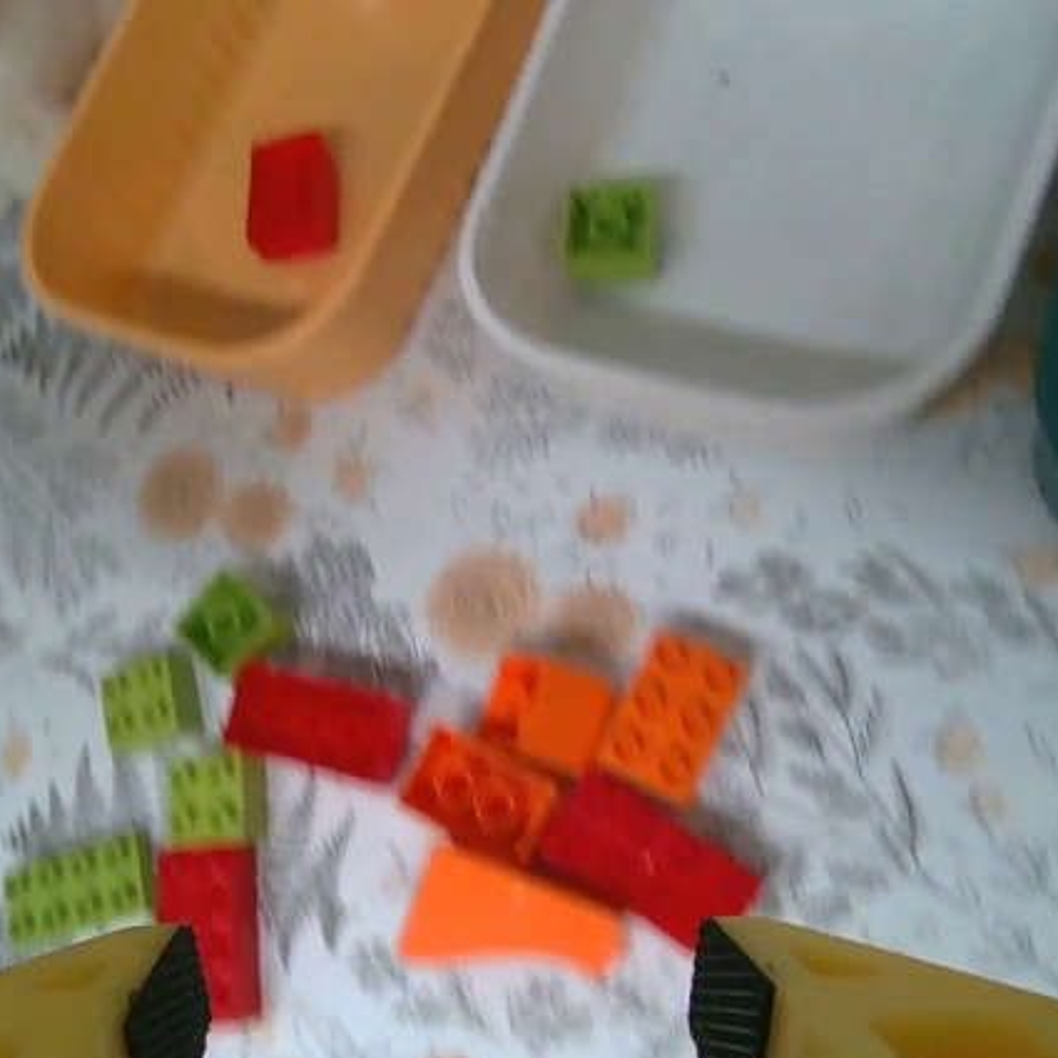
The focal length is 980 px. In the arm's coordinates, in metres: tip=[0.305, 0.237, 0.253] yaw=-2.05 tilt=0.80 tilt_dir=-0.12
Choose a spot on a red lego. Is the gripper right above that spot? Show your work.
Red lego: at (339, 728)
Going straight down, the gripper lands at: (696, 912)
Error right in the picture ≈ -0.114 m
Error up in the picture ≈ 0.063 m
Picture right, in the arm's axes = (cos(yaw), sin(yaw)) = (cos(-2.05), sin(-2.05)) = (-0.461, -0.887)
Picture up, in the arm's axes = (-sin(yaw), cos(yaw)) = (0.887, -0.461)
Move = error right × picture right + error up × picture up = -0.114 × (-0.461, -0.887) + 0.063 × (0.887, -0.461) = (0.108, 0.072) m
Goal = tip + move = (0.305, 0.237) + (0.108, 0.072) = (0.413, 0.309) m
Distance to move = √(0.108² + 0.072²) = 0.130 m
Lined up (within 0.02 m)? 0.130 ≥ 0.02, so no
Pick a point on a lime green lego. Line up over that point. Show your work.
Lime green lego: at (150, 698)
Going straight down, the gripper lands at: (696, 912)
Error right in the picture ≈ -0.195 m
Error up in the picture ≈ 0.080 m
Picture right, in the arm's axes = (cos(yaw), sin(yaw)) = (cos(-2.05), sin(-2.05)) = (-0.461, -0.887)
Picture up, in the arm's axes = (-sin(yaw), cos(yaw)) = (0.887, -0.461)
Move = error right × picture right + error up × picture up = -0.195 × (-0.461, -0.887) + 0.080 × (0.887, -0.461) = (0.161, 0.136) m
Goal = tip + move = (0.305, 0.237) + (0.161, 0.136) = (0.466, 0.373) m
Distance to move = √(0.161² + 0.136²) = 0.211 m
Lined up before the move (within 0.02 m)? 0.211 ≥ 0.02, so no
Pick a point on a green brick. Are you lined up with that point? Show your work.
Green brick: at (611, 247)
Going straight down, the gripper lands at: (696, 912)
Error right in the picture ≈ -0.006 m
Error up in the picture ≈ 0.229 m
Picture right, in the arm's axes = (cos(yaw), sin(yaw)) = (cos(-2.05), sin(-2.05)) = (-0.461, -0.887)
Picture up, in the arm's axes = (-sin(yaw), cos(yaw)) = (0.887, -0.461)
Move = error right × picture right + error up × picture up = -0.006 × (-0.461, -0.887) + 0.229 × (0.887, -0.461) = (0.206, -0.100) m
Goal = tip + move = (0.305, 0.237) + (0.206, -0.100) = (0.511, 0.137) m
Distance to move = √(0.206² + (-0.100)²) = 0.229 m
Lined up (within 0.02 m)? 0.229 ≥ 0.02, so no
